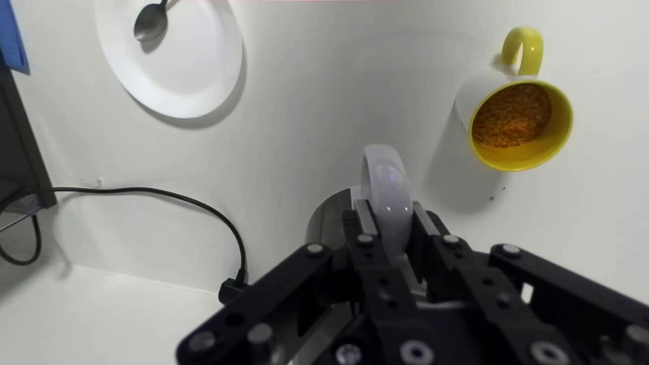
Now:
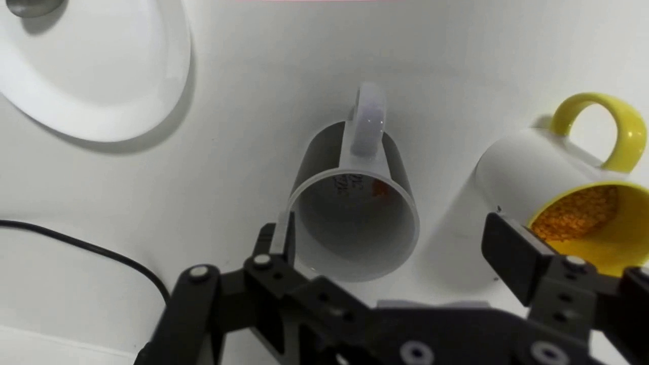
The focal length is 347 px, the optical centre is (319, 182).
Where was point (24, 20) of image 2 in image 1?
[142, 43]
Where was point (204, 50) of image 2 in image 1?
[251, 46]
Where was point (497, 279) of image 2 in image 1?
[493, 197]
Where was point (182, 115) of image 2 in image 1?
[240, 94]
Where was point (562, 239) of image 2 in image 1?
[518, 143]
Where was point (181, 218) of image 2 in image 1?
[245, 172]
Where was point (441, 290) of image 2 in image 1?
[448, 212]
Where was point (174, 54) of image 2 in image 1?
[232, 50]
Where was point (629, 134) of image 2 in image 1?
[532, 48]
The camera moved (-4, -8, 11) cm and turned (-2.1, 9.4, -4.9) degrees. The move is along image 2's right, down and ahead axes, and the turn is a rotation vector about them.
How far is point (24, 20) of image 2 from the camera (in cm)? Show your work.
Match in image 1: (142, 43)
Lens distortion: small
Corrected for the turn = (142, 43) rotated by (2.1, -9.4, 4.9) degrees = (74, -7)
Disparity in x = 74 - 24 = 50 px
Pixels from centre = 74 - 319 = -245 px
Depth = (focal length * move right - pixels from centre * move ahead) / disparity = (347 * (-4) - (-245) * 11) / 50 = (-1388 - (-2695)) / 50 = 1307 / 50 = 26.1 cm
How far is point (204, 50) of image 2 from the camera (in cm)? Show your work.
Match in image 1: (251, 46)
Lens distortion: small
Corrected for the turn = (251, 46) rotated by (2.1, -9.4, 4.9) degrees = (201, 16)
Disparity in y = 16 - 50 = -34 px
Pixels from centre = 16 - 182 = -166 px
Depth = (focal length * move down - pixels from centre * move ahead) / disparity = (347 * (-8) - (-166) * 11) / (-34) = (-2776 - (-1826)) / (-34) = -950 / (-34) = 27.9 cm
